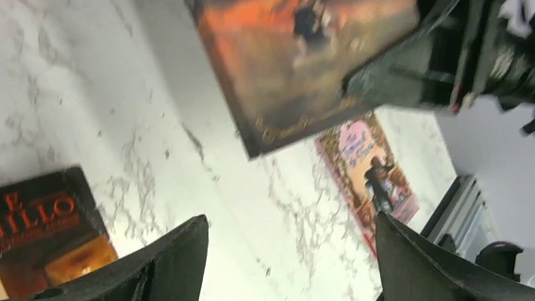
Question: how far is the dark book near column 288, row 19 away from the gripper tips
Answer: approx. 15.7 cm

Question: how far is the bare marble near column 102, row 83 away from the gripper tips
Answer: approx. 25.2 cm

